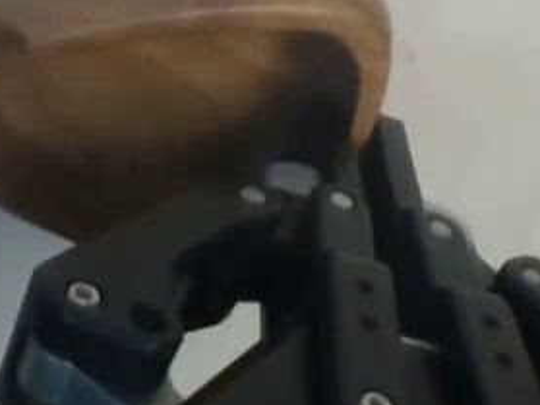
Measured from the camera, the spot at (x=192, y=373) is 36.7 centimeters away.
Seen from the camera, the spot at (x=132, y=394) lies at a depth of 15.9 centimeters.
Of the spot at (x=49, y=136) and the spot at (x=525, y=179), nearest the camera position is the spot at (x=49, y=136).
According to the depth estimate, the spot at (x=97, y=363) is 15.8 centimeters from the camera.
